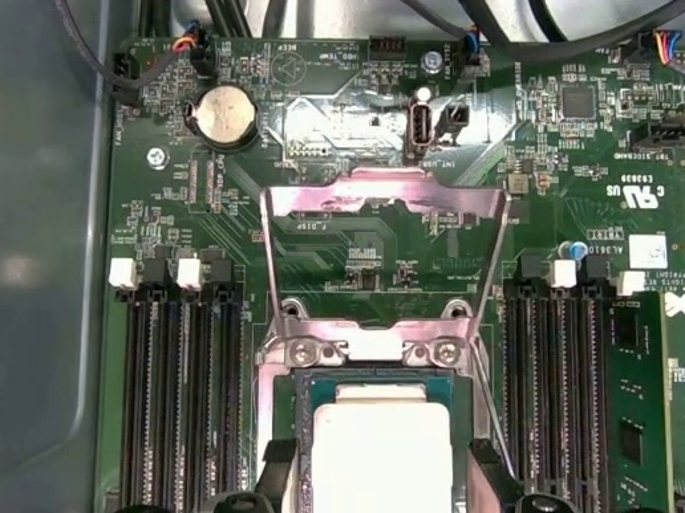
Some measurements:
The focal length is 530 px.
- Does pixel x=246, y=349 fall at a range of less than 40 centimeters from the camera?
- yep
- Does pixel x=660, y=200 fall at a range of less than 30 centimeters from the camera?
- yep
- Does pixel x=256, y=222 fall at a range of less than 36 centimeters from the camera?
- yep
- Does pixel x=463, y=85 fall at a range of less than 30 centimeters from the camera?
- yep
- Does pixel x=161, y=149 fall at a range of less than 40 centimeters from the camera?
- yep
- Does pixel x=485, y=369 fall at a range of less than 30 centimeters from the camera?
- yep
